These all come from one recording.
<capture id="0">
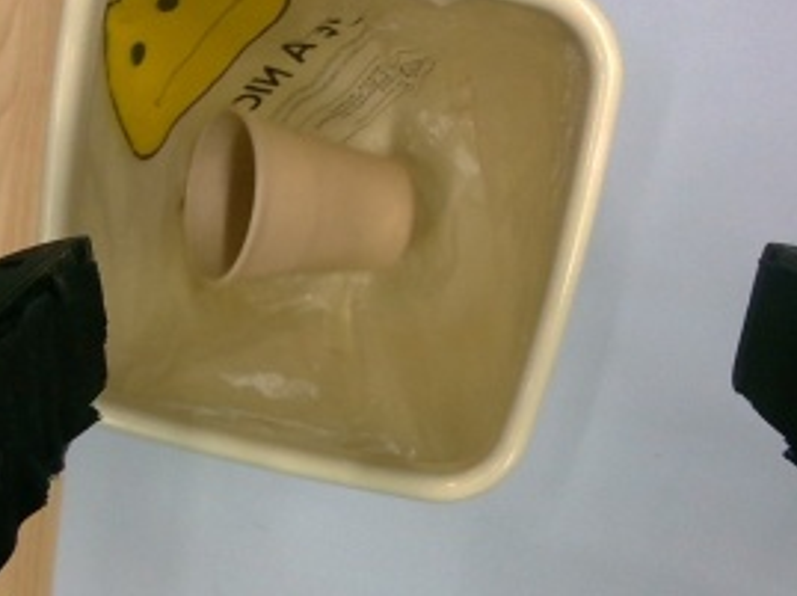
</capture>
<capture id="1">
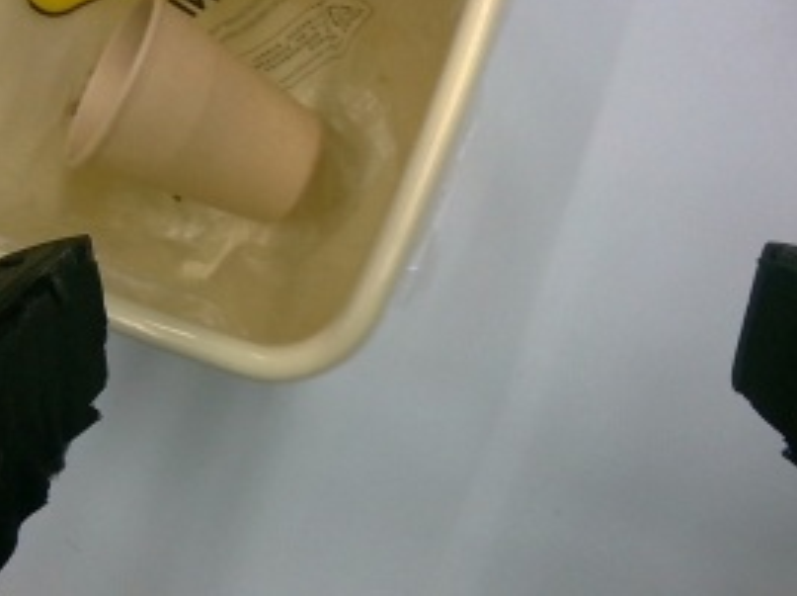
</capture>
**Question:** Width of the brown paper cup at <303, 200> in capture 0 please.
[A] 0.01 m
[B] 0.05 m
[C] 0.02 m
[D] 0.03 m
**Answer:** [B]

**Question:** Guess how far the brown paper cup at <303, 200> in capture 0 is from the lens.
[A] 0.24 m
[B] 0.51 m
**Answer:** [A]

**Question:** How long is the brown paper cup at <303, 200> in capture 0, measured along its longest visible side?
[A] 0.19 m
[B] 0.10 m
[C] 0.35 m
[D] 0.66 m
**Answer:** [B]

